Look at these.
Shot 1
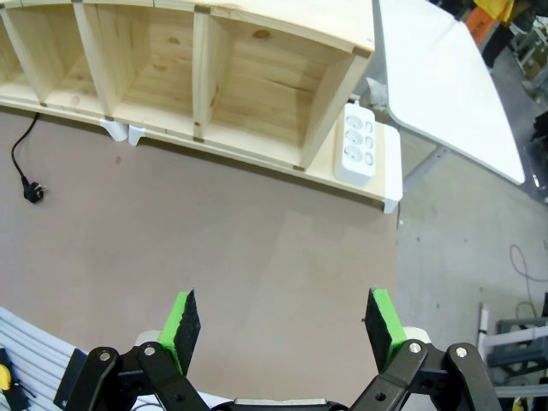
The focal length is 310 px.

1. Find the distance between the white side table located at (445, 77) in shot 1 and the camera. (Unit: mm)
960 millimeters
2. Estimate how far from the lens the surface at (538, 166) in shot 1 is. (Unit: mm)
2401 millimeters
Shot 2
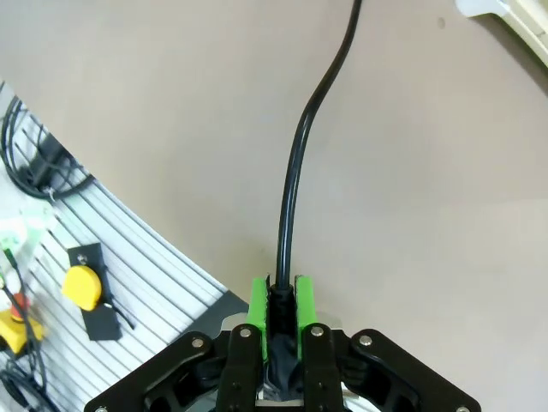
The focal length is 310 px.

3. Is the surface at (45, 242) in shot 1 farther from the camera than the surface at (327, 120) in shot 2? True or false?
True
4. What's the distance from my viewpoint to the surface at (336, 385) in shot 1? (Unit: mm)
471 millimeters
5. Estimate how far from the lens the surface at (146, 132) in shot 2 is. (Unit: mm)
264 millimeters
